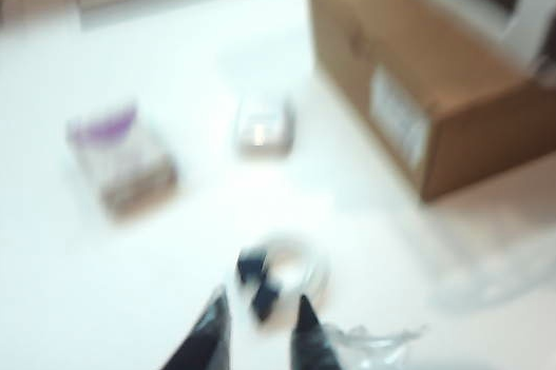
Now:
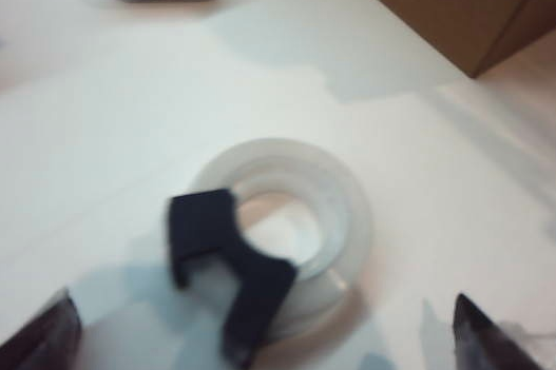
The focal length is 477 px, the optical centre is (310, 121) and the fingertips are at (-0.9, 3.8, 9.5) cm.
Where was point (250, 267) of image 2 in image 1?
[264, 280]
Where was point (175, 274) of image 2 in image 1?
[241, 279]
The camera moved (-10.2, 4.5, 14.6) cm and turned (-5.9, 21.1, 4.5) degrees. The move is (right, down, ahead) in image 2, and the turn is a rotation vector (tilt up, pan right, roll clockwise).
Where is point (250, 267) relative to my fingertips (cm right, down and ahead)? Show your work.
In image 1: (264, 280)
Lens distortion: small
With the camera's turn undone = (264, 280) rotated by (5.9, -21.1, -4.5) degrees = (88, 251)
Disparity in x = 88 − 250 = -162 px
Pixels from centre = 88 − 310 = -222 px
Depth = (focal length × move right − pixels from centre × move ahead) / disparity = (477 × (-10.2) − (-222) × 14.6) / (-162) = (-4865.4 − (-3241.2)) / (-162) = -1624.2 / (-162) = 10.0 cm
Right of the camera = (x − centre x) × depth / focal length = (250 − 310) × 10.0 / 477 = -1.3 cm
Down from the camera = (y − centre y) × depth / focal length = (267 − 121) × 10.0 / 477 = 3.1 cm
From the fingertips = (right, down, depth) − fingertips = (-1.3, 3.1, 10.0) − (-0.9, 3.8, 9.5) = (-0.4, -0.7, 0.5) cm
If I closed now, would that point be between the fingertips? maybe
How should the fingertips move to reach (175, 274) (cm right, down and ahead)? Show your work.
In image 1: (241, 279)
Lens distortion: small
With the camera's turn undone = (241, 279) rotated by (5.9, -21.1, -4.5) degrees = (60, 255)
Disparity in x = 60 − 175 = -115 px
Pixels from centre = 60 − 310 = -250 px
Depth = (focal length × move right − pixels from centre × move ahead) / disparity = (477 × (-10.2) − (-250) × 14.6) / (-115) = (-4865.4 − (-3650)) / (-115) = -1215.4 / (-115) = 10.6 cm
Right of the camera = (x − centre x) × depth / focal length = (175 − 310) × 10.6 / 477 = -3.0 cm
Down from the camera = (y − centre y) × depth / focal length = (274 − 121) × 10.6 / 477 = 3.4 cm
From the fingertips = (right, down, depth) − fingertips = (-3.0, 3.4, 10.6) − (-0.9, 3.8, 9.5) = (-2.1, -0.4, 1.1) cm
If I closed now, would that point be between the fingertips? maybe
